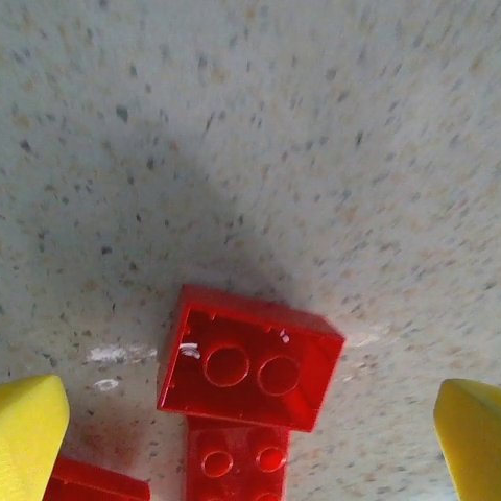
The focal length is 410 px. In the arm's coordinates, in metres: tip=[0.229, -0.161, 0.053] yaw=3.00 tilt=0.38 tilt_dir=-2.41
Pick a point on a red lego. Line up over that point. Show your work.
Red lego: pixel (249, 358)
Spot straight below the gripper: (231, 360)
Offset right in the picture: about 0.006 m
Offset up in the picture: about -0.001 m
Picture right, in the arm's axes = (cos(yaw), sin(yaw)) = (cos(3.00), sin(3.00)) = (-0.990, 0.141)
Picture up, in the arm's axes = (-sin(yaw), cos(yaw)) = (-0.141, -0.990)
Move = offset right * picture right + offset up * picture up = 0.006 * (-0.990, 0.141) + (-0.001) * (-0.141, -0.990) = (-0.006, 0.002) m
Target = tip + move = (0.229, -0.161) + (-0.006, 0.002) = (0.223, -0.159) m
Length of the move = sqrt((-0.006)^2 + 0.002^2) = 0.006 m
Lined up to begin with (within 0.02 m)? 0.006 < 0.02, so yes
